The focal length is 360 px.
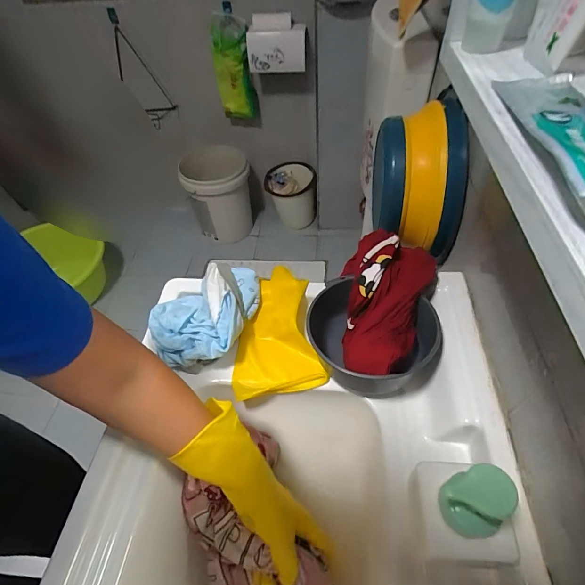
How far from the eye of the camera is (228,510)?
0.44m

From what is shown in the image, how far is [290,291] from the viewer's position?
537 mm

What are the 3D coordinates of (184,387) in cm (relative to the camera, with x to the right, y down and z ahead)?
(-11.8, 10.4, 39.0)

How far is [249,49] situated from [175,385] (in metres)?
1.27

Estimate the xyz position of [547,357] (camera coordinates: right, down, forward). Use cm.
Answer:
(23.1, 5.9, 32.4)

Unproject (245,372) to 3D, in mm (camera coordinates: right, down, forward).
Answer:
(-65, 112, 497)

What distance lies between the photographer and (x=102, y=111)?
1.56 m

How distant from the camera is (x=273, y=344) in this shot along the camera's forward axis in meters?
0.52

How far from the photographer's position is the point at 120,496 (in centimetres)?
41.4

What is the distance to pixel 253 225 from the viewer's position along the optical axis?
1.85m

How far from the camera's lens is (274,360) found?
504 millimetres

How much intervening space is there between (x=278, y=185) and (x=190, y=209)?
0.50 m

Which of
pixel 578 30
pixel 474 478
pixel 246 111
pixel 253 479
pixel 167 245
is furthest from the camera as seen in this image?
pixel 167 245

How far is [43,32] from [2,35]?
0.620 ft

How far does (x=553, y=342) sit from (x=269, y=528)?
1.155ft

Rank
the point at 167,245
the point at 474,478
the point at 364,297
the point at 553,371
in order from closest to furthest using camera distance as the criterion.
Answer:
the point at 474,478 < the point at 553,371 < the point at 364,297 < the point at 167,245

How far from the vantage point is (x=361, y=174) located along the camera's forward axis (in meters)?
1.02

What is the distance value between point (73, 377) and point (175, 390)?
104 millimetres

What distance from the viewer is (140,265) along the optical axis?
6.456ft

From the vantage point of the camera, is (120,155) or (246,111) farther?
(120,155)

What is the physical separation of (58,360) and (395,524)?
36.6cm

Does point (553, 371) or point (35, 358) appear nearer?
point (35, 358)

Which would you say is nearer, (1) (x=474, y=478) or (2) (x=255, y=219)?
(1) (x=474, y=478)
